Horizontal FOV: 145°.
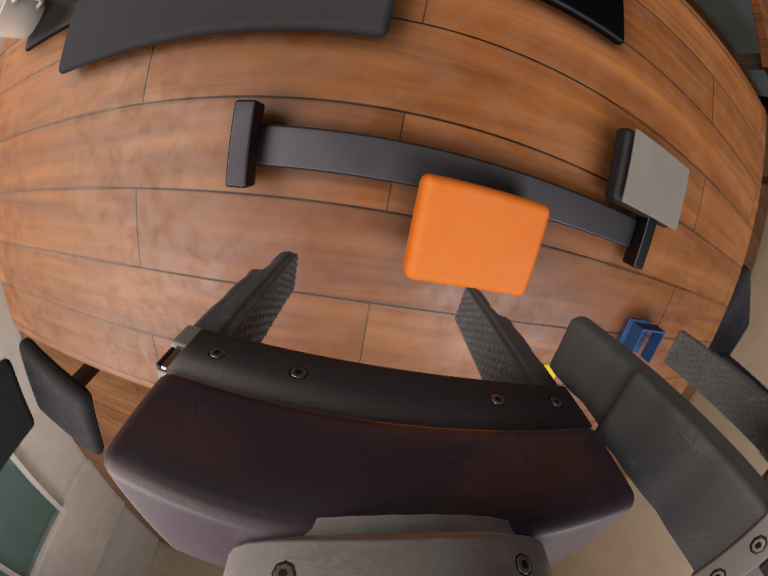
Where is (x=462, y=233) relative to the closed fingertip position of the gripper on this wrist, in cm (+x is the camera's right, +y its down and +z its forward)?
(6.6, -4.4, 5.2)

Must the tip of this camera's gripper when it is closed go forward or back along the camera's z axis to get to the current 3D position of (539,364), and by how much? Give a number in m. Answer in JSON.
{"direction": "back", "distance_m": 0.073}

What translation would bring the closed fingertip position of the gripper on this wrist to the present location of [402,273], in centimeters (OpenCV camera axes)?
(2.2, -1.5, 13.1)

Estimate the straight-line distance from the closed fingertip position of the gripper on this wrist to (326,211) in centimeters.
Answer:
13.7

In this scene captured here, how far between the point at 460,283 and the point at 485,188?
0.274 feet

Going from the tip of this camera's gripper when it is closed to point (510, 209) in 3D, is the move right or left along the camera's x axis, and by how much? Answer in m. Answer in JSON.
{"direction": "right", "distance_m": 0.107}

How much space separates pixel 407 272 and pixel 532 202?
12.5cm

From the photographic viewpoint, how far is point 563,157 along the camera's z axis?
0.270 meters

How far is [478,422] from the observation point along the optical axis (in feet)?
0.205

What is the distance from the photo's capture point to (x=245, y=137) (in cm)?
21.8

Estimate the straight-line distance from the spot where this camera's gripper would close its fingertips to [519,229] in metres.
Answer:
0.138

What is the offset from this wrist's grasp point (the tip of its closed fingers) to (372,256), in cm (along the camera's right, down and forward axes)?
(-0.9, -3.2, 12.2)

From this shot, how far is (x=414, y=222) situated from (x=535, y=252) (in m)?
0.113

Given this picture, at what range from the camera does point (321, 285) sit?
0.317 m

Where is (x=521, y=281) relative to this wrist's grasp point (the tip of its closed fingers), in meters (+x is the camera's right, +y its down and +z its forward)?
(0.128, -0.006, 0.072)

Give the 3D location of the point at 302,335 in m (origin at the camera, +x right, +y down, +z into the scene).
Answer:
(-0.095, 0.055, 0.341)

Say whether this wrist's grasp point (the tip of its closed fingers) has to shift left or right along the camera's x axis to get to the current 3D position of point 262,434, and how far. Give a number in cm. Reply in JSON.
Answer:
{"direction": "left", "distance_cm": 1.9}

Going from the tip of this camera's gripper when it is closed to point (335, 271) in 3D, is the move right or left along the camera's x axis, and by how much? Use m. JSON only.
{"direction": "left", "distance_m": 0.048}

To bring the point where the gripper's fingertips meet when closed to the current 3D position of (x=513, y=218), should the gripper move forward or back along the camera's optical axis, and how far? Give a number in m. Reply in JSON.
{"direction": "forward", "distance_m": 0.048}

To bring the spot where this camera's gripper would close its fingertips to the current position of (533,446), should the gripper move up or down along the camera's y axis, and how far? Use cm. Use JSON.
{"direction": "down", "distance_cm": 3.6}
